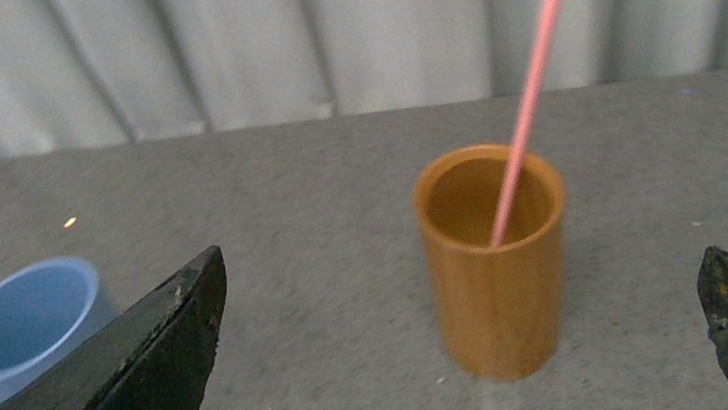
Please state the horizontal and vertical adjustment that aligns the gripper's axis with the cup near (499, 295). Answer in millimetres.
Move the gripper 41 mm right and 155 mm down.
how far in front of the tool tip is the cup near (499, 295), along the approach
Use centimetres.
About 14.2 cm.
